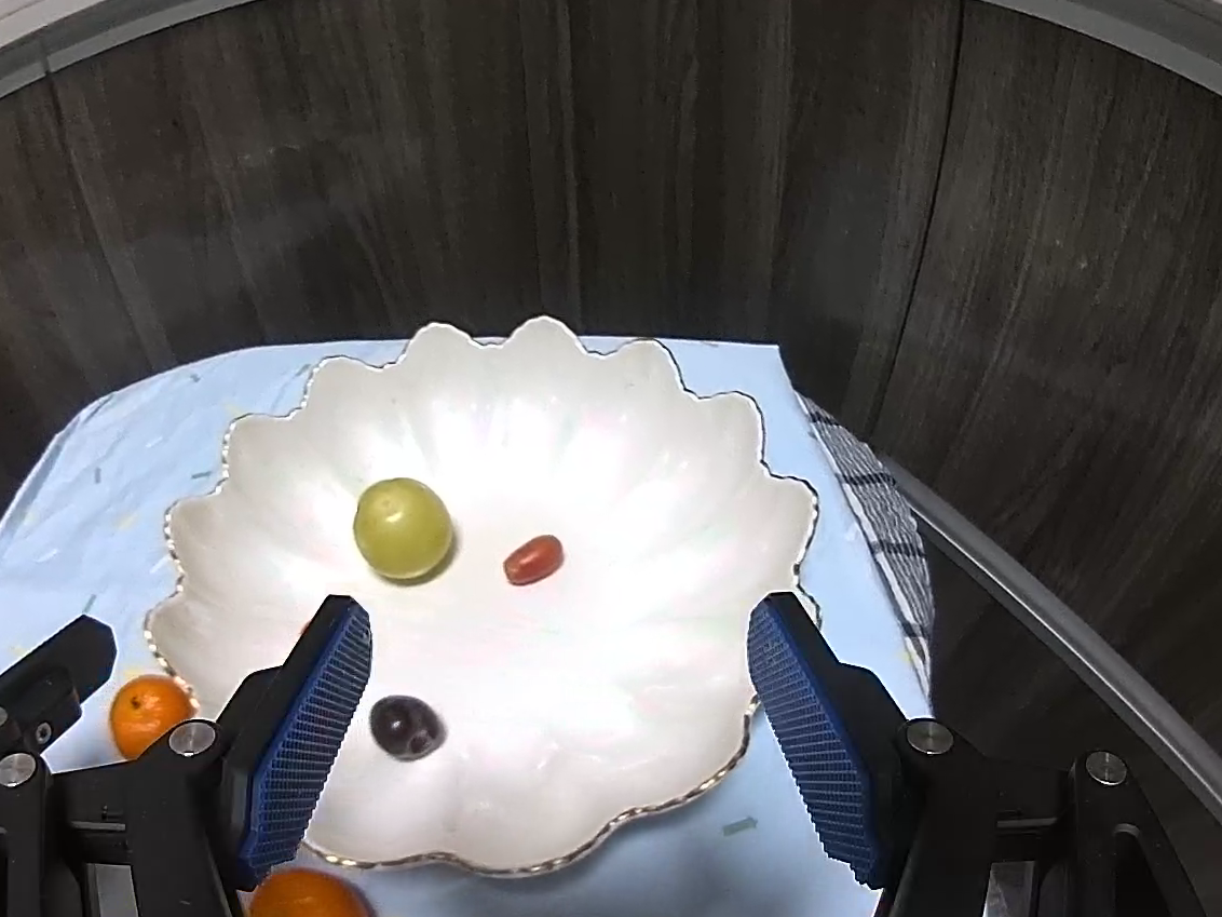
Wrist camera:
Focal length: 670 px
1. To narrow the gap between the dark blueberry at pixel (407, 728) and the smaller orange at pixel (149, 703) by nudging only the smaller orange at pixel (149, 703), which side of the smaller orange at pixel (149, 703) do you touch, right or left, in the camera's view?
left
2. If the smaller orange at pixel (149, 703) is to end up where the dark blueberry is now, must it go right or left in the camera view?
right
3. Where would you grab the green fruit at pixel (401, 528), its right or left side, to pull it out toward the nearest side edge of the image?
left
